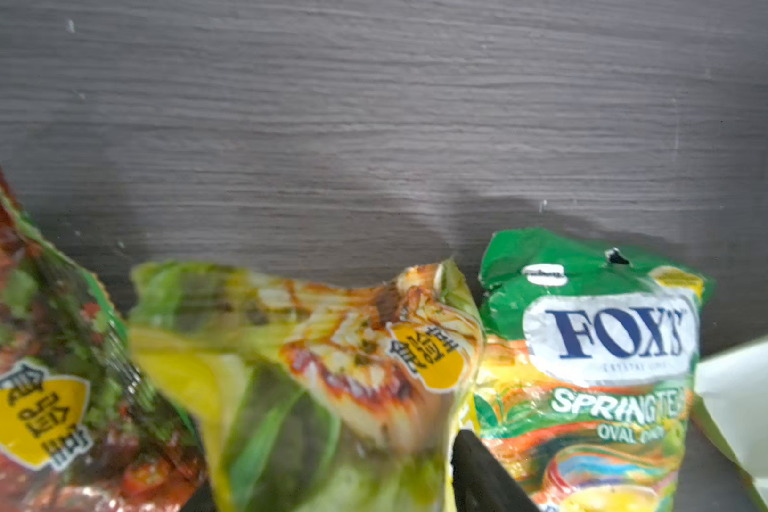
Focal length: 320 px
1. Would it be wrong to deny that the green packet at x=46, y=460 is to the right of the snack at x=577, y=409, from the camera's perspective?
no
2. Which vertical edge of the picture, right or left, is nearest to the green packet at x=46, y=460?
left
